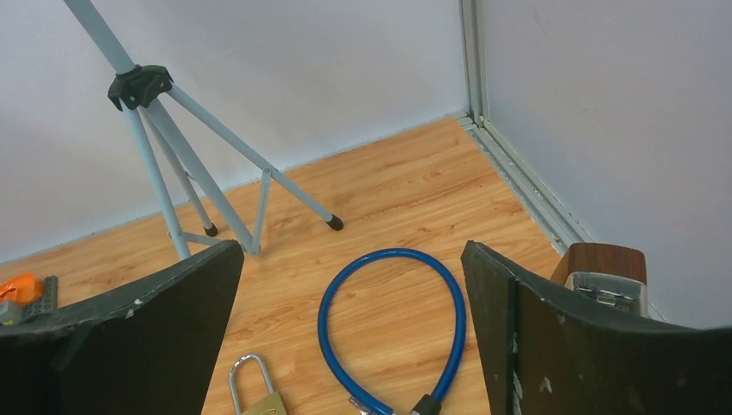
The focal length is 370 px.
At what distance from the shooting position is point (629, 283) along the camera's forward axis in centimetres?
20.5

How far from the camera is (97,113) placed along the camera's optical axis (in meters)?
0.641

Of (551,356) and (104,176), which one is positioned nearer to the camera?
(551,356)

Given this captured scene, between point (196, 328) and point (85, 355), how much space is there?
1.71 inches

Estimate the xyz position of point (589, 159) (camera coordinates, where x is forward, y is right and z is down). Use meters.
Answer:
(0.443, 0.273, -0.055)

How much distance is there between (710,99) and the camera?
10.82 inches

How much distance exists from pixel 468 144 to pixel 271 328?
1.430 feet

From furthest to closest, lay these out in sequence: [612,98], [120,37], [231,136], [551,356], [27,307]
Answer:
[27,307] → [120,37] → [231,136] → [612,98] → [551,356]

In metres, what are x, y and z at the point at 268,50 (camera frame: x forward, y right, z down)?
(0.623, -0.159, -0.261)

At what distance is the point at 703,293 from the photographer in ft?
1.097

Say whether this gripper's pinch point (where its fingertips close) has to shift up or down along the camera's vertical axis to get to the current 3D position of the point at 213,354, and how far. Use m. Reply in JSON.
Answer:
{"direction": "down", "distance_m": 0.031}

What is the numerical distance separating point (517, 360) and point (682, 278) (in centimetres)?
37.6

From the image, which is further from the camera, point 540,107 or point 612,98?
point 540,107

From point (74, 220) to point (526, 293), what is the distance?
0.931 meters

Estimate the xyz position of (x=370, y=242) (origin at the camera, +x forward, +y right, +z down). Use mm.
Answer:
(543, 13, 54)

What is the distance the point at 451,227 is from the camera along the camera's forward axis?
1.716ft

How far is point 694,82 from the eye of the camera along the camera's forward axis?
284mm

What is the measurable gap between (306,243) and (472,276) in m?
0.464

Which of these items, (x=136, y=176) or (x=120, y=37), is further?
(x=136, y=176)

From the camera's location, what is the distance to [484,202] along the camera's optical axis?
21.27 inches

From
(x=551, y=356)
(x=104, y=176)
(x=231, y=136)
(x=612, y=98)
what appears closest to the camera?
(x=551, y=356)

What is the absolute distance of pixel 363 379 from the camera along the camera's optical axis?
40.1cm

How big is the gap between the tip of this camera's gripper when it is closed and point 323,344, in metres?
0.319

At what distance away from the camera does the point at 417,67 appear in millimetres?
683

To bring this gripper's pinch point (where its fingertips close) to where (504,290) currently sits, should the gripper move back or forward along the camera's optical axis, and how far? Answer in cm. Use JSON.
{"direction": "back", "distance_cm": 4.7}

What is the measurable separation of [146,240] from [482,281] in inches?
28.75

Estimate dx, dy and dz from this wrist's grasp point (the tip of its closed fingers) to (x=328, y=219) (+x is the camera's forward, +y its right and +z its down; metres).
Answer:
(0.412, -0.045, 0.003)
